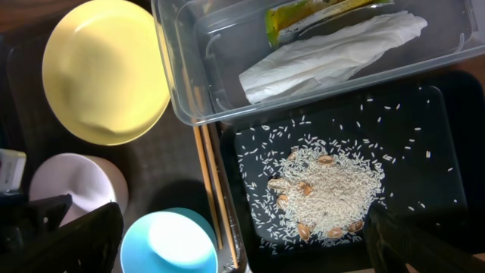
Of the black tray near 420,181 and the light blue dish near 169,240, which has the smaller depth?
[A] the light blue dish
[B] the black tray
[B]
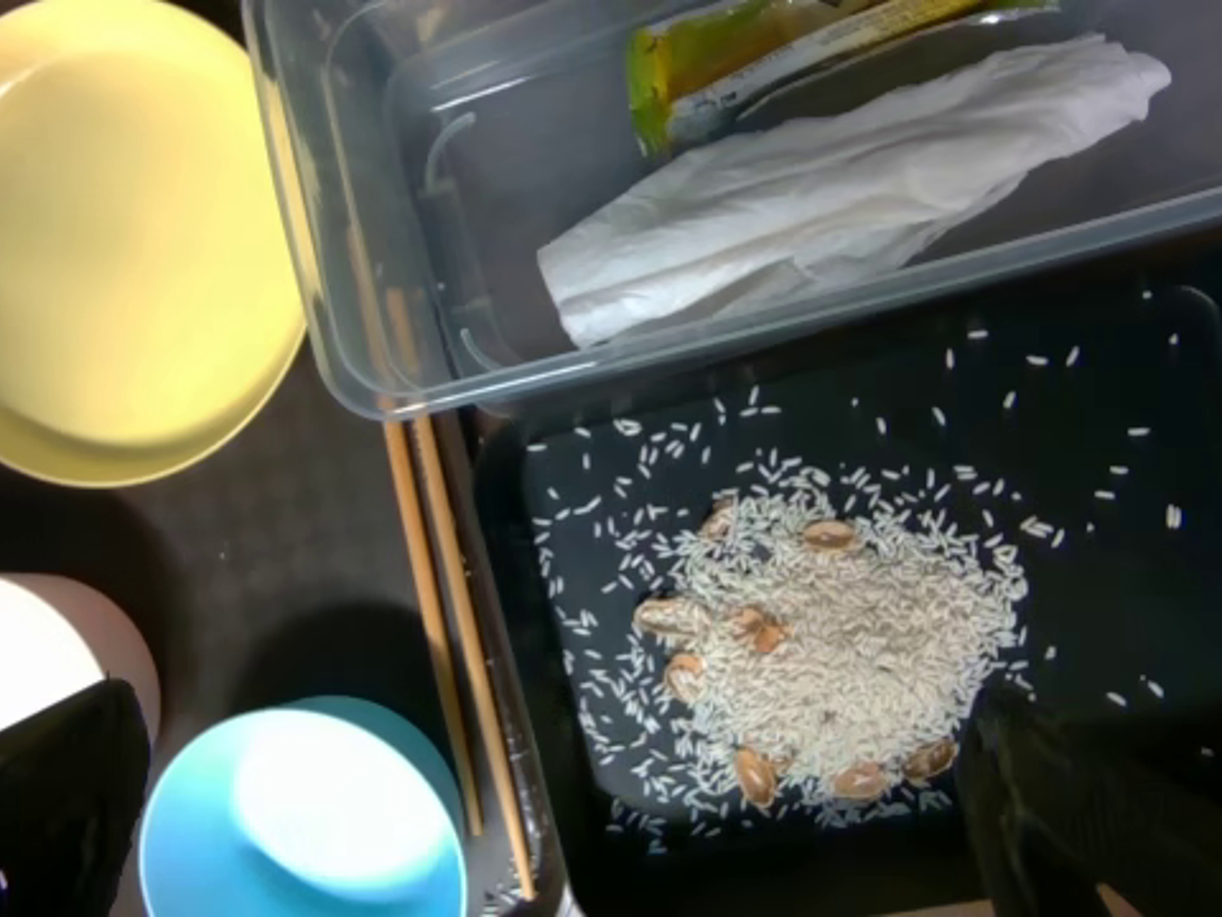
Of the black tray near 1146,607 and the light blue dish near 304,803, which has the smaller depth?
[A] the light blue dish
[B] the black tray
[B]
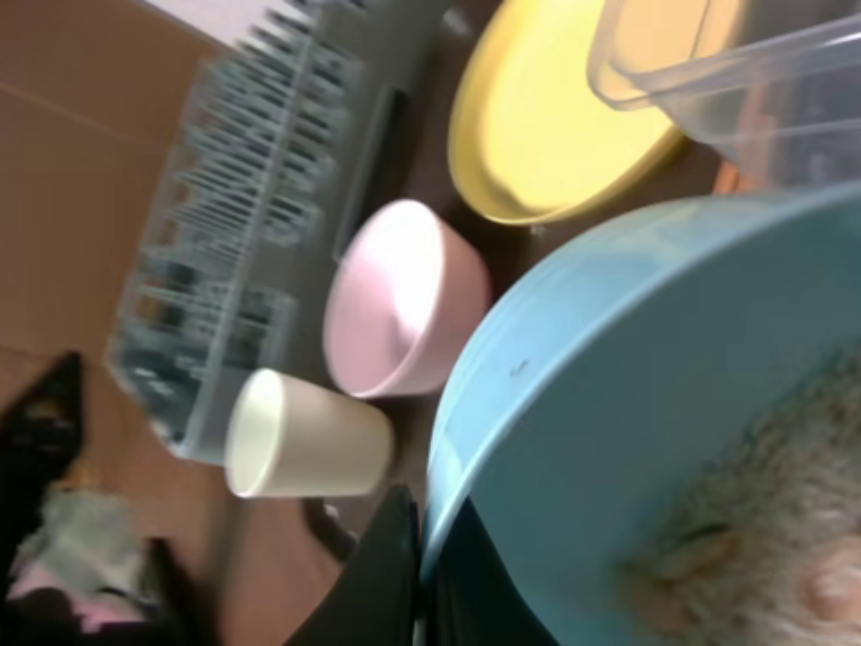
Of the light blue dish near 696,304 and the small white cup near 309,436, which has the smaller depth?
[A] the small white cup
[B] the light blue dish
[B]
